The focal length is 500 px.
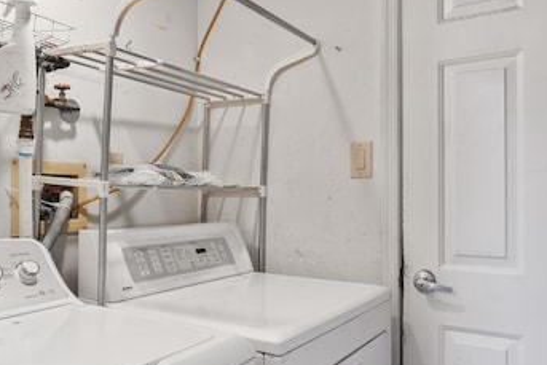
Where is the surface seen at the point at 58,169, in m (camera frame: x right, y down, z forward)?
(-0.68, -0.04, 1.56)

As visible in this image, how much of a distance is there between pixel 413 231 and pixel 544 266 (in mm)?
399

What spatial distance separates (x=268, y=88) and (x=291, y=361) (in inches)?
48.9

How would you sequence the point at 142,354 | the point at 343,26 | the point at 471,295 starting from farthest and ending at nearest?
the point at 343,26 → the point at 471,295 → the point at 142,354

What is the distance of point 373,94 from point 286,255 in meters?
0.69

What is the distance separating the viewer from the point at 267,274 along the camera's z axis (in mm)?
1904

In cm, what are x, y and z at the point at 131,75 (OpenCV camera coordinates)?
(-50, -37, 176)

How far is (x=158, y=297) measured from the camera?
144 centimetres

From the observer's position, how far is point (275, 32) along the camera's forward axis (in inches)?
80.7

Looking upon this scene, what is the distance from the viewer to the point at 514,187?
158 centimetres

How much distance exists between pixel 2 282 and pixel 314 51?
134cm

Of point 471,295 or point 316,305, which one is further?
point 471,295

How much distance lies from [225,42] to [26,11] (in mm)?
1022

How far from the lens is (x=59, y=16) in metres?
1.63

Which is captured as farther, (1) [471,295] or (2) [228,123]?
(2) [228,123]

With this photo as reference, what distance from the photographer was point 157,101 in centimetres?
202

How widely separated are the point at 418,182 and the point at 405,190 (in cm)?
5

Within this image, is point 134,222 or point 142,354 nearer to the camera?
point 142,354

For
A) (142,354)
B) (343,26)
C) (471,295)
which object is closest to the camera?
(142,354)

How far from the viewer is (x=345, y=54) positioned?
74.8 inches

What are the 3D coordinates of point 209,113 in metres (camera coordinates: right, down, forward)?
(-0.28, -0.30, 2.21)

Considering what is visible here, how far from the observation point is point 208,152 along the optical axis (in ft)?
7.22

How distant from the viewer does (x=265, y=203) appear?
2.02 metres
